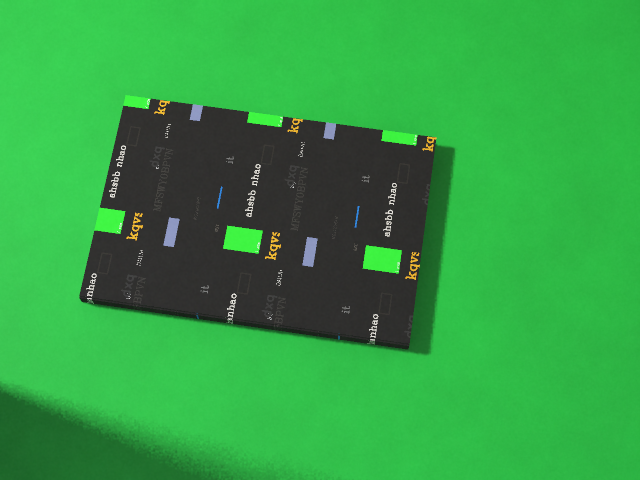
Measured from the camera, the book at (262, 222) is 72 centimeters away.
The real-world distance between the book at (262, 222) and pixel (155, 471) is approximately 16 centimeters.
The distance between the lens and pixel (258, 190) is 73 centimeters.
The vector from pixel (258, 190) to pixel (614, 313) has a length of 23 centimeters.
